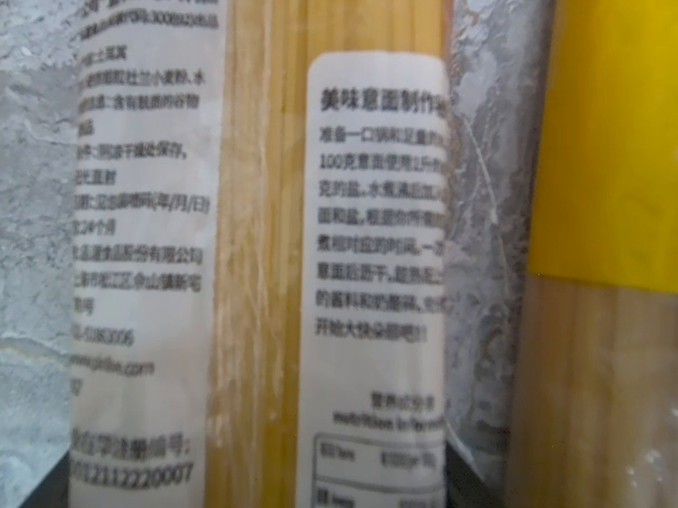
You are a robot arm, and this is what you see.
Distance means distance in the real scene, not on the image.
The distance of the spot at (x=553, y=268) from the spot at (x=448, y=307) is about two centimetres.
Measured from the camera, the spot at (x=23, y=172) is nine centimetres away.
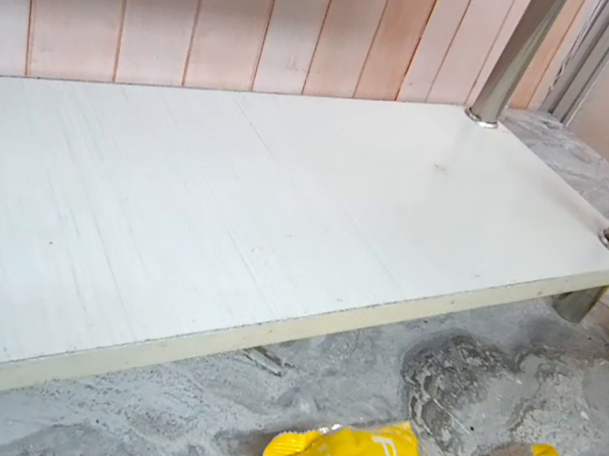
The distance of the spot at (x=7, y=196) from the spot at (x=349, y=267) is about eighteen centimetres.
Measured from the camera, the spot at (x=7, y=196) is twenty-nine centimetres away.
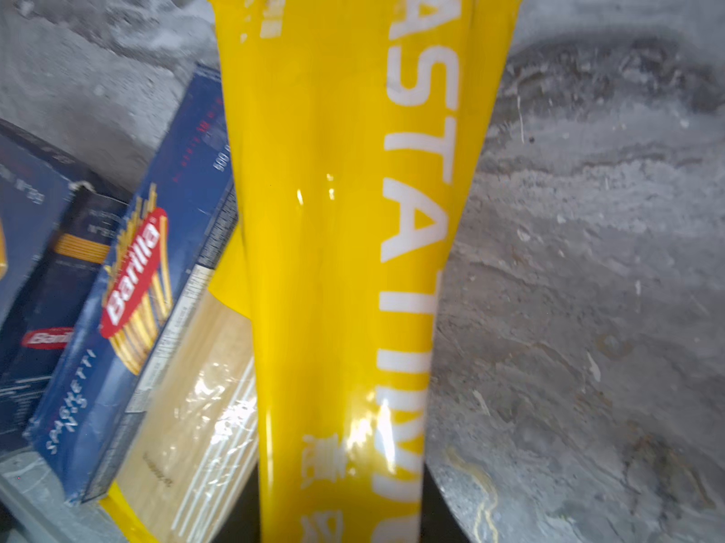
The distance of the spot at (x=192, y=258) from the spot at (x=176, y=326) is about four centimetres.
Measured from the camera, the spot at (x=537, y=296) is seventeen centimetres away.
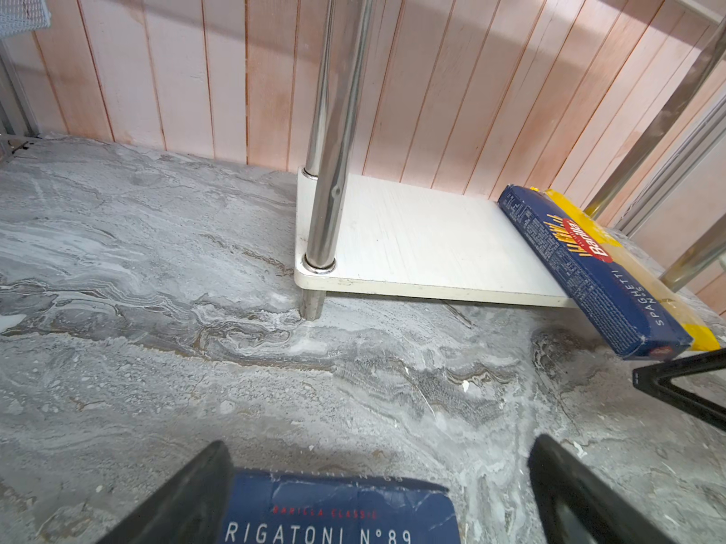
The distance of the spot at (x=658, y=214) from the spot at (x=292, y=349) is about eighty-nine centimetres.
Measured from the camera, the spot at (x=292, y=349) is twenty-eight centimetres away.
